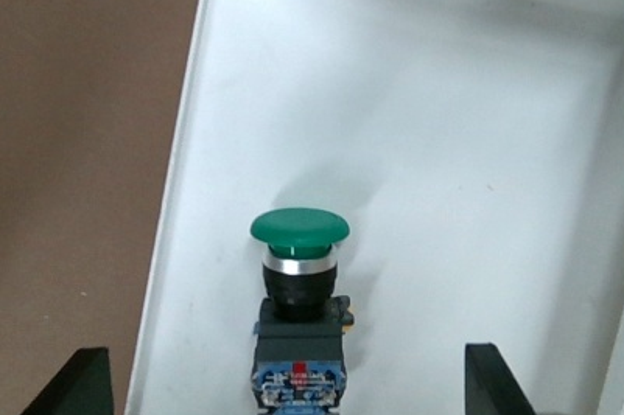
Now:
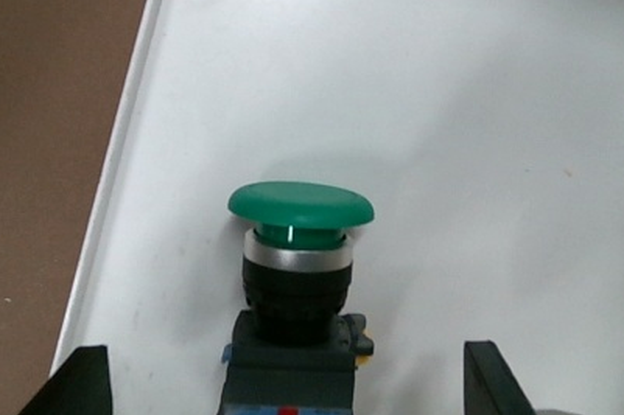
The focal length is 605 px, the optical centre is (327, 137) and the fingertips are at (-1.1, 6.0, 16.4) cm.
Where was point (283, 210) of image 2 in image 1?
[287, 235]
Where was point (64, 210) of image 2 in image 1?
[121, 223]
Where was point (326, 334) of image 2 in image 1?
[322, 312]
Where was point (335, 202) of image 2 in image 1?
[322, 226]
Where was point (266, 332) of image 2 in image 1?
[281, 313]
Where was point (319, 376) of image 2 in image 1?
[319, 341]
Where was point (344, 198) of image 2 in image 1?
[329, 221]
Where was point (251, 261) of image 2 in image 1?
[267, 267]
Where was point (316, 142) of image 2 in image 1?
[308, 177]
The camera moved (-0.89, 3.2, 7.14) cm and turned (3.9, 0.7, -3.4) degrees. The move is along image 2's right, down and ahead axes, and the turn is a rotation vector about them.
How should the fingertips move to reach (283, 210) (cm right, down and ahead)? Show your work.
In image 1: (287, 235)
Lens distortion: small
With the camera's turn undone = (287, 235) rotated by (-3.9, -0.7, 3.4) degrees = (272, 275)
Shift in y = 275 - 210 = 65 px
Pixels from centre = 275 - 137 = 138 px
Depth = (focal length · move down - pixels from centre · move ahead) / shift = (605 · 3.2 - 138 · 7.14) / 65 = (1936 - 985.32) / 65 = 950.68 / 65 = 14.6 cm
Right of the camera = (x - centre x) · depth / focal length = (283 - 327) · 14.6 / 605 = -1.1 cm
Down from the camera = (y - centre y) · depth / focal length = (210 - 137) · 14.6 / 605 = 1.8 cm
From the fingertips = (right, down, depth) - fingertips = (-1.1, 1.8, 14.6) - (-1.1, 6.0, 16.4) = (0.0, -4.2, -1.8) cm
If I closed now, would that point be between the fingertips? no
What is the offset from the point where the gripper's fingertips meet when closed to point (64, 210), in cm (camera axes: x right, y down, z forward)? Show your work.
In image 1: (121, 223)
Lens distortion: small
With the camera's turn undone = (121, 223) rotated by (-3.9, -0.7, 3.4) degrees = (104, 253)
Shift in y = 253 - 210 = 43 px
Pixels from centre = 253 - 137 = 116 px
Depth = (focal length · move down - pixels from centre · move ahead) / shift = (605 · 3.2 - 116 · 7.14) / 43 = (1936 - 828.24) / 43 = 1107.76 / 43 = 25.8 cm
Right of the camera = (x - centre x) · depth / focal length = (64 - 327) · 25.8 / 605 = -11.2 cm
Down from the camera = (y - centre y) · depth / focal length = (210 - 137) · 25.8 / 605 = 3.1 cm
From the fingertips = (right, down, depth) - fingertips = (-11.2, 3.1, 25.8) - (-1.1, 6.0, 16.4) = (-10.1, -2.9, 9.4) cm
If I closed now, would that point be between the fingertips? no
